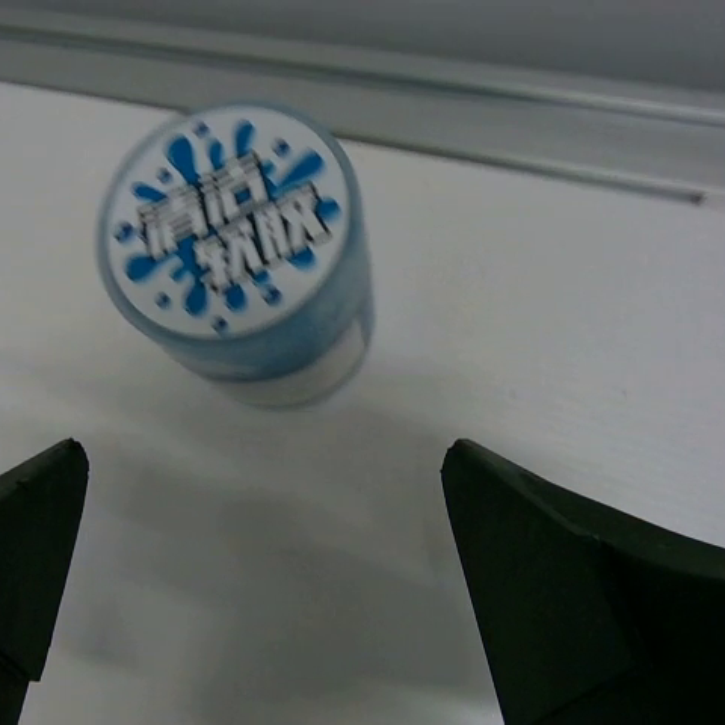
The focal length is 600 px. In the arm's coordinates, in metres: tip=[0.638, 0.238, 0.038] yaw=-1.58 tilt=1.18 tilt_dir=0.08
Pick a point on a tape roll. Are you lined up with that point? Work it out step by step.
Tape roll: at (230, 251)
Going straight down, the gripper lands at: (296, 480)
Gap right in the image ≈ -0.004 m
Gap up in the image ≈ 0.047 m
Image right, in the arm's axes = (cos(yaw), sin(yaw)) = (cos(-1.58), sin(-1.58)) = (-0.009, -1.000)
Image up, in the arm's axes = (-sin(yaw), cos(yaw)) = (1.000, -0.009)
Move = gap right · image right + gap up · image up = -0.004 · (-0.009, -1.000) + 0.047 · (1.000, -0.009) = (0.047, 0.004) m
Goal = tip + move = (0.638, 0.238) + (0.047, 0.004) = (0.685, 0.242) m
Distance to move = √(0.047² + 0.004²) = 0.047 m
Lined up (within 0.02 m)? 0.047 ≥ 0.02, so no
